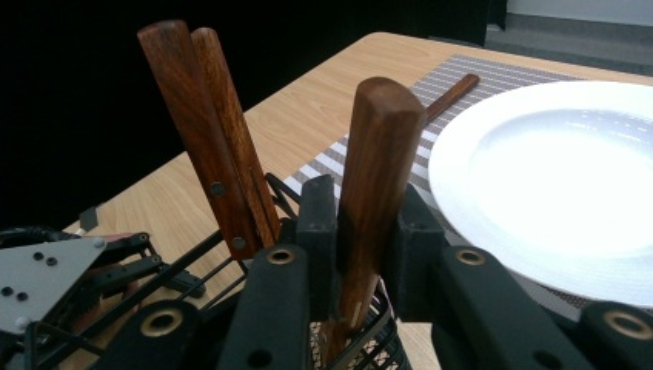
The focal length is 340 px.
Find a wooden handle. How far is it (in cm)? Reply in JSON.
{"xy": [164, 37], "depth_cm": 11.0}
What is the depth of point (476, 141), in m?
0.289
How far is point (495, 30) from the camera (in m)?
1.770
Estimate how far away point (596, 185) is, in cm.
25.0
